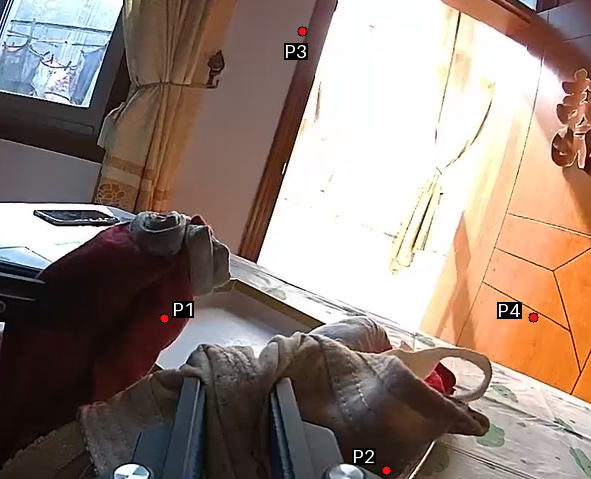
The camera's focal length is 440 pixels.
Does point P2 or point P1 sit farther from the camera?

point P1

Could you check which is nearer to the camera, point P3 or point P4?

point P4

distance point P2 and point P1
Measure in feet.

0.3

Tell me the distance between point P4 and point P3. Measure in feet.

3.6

